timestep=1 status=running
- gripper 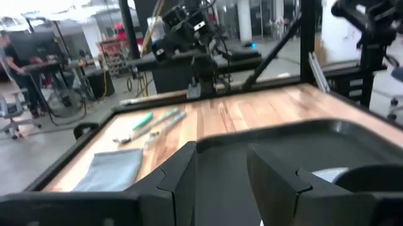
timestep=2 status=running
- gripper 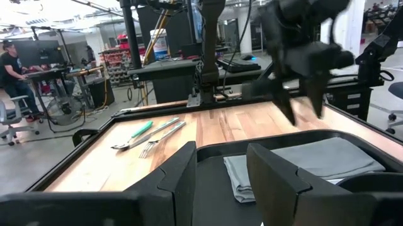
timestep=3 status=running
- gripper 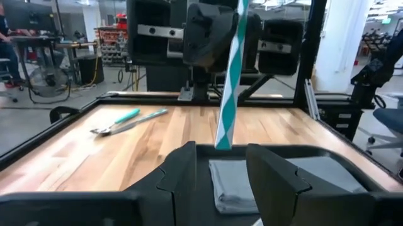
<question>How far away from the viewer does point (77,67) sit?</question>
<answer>3.694 metres</answer>
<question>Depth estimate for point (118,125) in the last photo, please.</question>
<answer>0.569 metres</answer>
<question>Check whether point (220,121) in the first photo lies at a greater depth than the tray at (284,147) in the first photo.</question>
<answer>Yes</answer>
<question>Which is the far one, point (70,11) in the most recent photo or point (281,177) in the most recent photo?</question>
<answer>Point (70,11) in the most recent photo</answer>
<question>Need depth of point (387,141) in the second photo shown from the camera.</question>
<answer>0.401 metres</answer>
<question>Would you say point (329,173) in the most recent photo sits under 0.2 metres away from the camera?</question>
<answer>No</answer>
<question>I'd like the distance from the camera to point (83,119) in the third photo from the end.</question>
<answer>3.292 metres</answer>
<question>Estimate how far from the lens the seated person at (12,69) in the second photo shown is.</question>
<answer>3.117 metres</answer>
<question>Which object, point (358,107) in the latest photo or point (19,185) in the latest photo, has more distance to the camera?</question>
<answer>Point (358,107) in the latest photo</answer>
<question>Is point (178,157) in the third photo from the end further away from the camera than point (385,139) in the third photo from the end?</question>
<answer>No</answer>
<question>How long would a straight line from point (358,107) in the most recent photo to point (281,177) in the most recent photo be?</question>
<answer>0.862 metres</answer>
